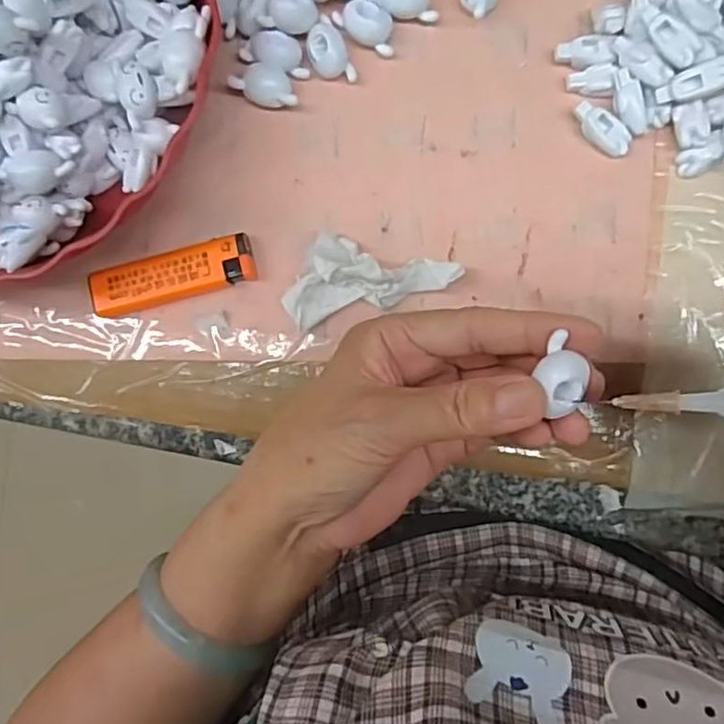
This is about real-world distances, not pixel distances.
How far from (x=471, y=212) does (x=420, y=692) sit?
0.659 feet

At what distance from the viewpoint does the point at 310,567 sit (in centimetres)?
25.3

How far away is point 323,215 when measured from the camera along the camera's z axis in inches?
11.82

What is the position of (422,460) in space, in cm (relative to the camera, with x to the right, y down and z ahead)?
(2.5, 4.0, 26.1)

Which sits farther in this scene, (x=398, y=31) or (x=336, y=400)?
(x=398, y=31)

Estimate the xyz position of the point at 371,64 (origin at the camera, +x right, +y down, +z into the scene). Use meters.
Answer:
(0.004, -0.142, 0.297)

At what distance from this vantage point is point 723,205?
28.2 centimetres

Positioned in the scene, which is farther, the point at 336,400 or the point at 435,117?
the point at 435,117

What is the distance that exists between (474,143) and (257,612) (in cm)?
22.8

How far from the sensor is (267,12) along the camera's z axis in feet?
0.93

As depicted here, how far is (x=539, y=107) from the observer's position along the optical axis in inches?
11.42

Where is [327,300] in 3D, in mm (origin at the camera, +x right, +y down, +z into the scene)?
(-17, -29, 297)

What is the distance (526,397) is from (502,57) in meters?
0.17

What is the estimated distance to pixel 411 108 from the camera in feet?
0.97

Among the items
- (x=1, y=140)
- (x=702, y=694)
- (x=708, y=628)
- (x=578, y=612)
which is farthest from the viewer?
(x=708, y=628)

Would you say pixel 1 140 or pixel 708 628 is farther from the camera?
pixel 708 628

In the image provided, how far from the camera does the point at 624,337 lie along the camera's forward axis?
0.941 feet

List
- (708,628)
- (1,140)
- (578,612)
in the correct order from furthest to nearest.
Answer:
(708,628)
(1,140)
(578,612)

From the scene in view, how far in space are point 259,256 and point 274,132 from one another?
0.06m

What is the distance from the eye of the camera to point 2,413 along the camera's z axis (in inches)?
12.76

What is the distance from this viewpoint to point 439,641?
215mm

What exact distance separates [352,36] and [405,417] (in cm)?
18.9

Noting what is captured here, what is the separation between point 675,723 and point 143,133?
307mm
